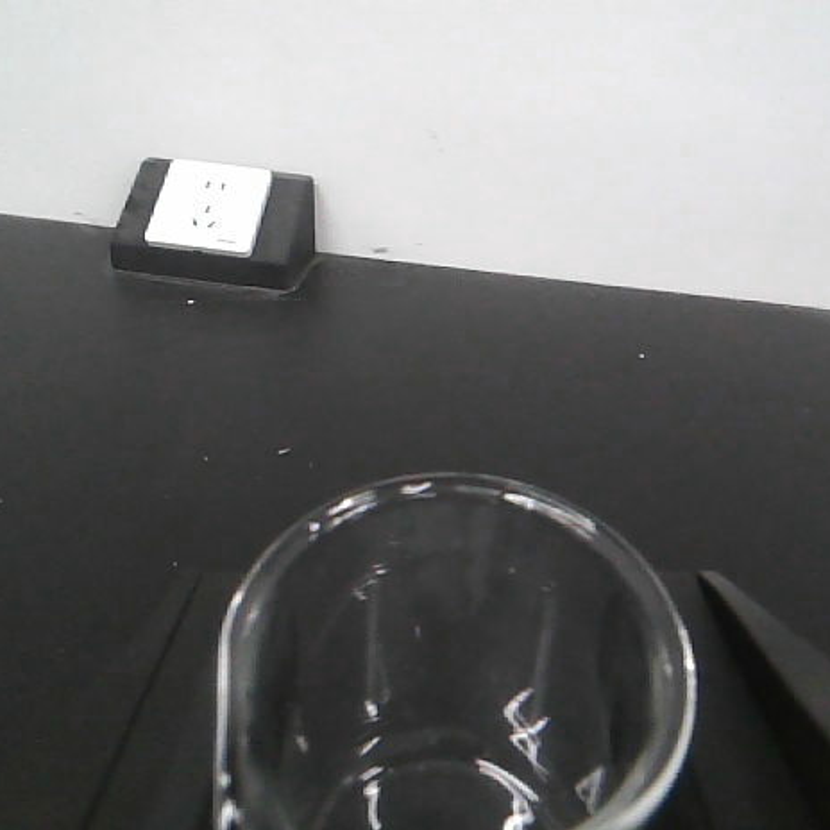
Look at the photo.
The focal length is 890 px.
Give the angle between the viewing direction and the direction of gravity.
~57 degrees
